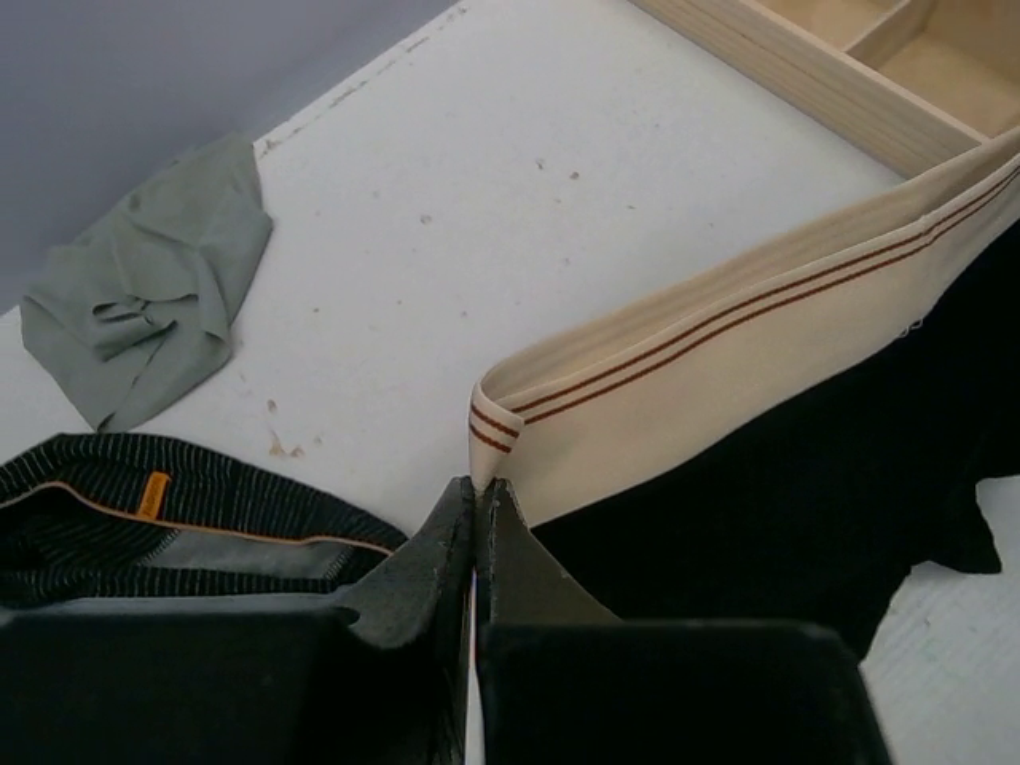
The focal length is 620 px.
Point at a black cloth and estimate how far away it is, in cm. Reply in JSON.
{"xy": [805, 517], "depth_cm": 31.5}
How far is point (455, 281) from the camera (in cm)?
40.9
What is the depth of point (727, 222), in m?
0.402
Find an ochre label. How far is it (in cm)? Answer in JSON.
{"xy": [156, 485], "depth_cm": 36.8}
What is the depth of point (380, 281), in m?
0.417
